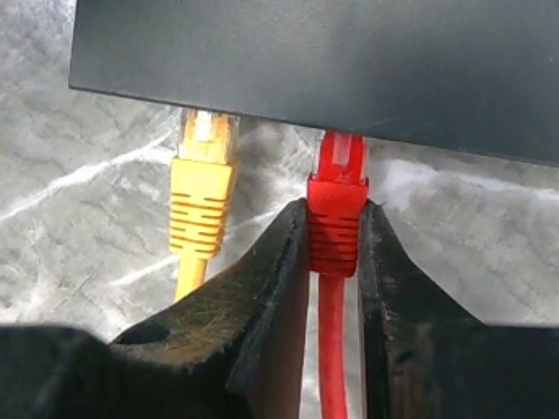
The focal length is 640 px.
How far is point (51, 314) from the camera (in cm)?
17.4
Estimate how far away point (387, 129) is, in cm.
12.8
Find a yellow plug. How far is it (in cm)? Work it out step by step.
Pixel: (202, 169)
Endpoints: (171, 204), (226, 206)
Apparent size = sqrt((226 - 171)**2 + (206 - 204)**2) = 55 px
Real size ~ 1.2 cm
Depth = focal length * real size / apparent size = 640 * 1.2 / 55 = 14.0 cm
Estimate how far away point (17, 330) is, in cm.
3.4
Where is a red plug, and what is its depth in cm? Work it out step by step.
Pixel: (338, 189)
Endpoints: (307, 199), (361, 208)
Apparent size = sqrt((361 - 307)**2 + (208 - 199)**2) = 55 px
Real size ~ 1.2 cm
Depth = focal length * real size / apparent size = 640 * 1.2 / 55 = 14.0 cm
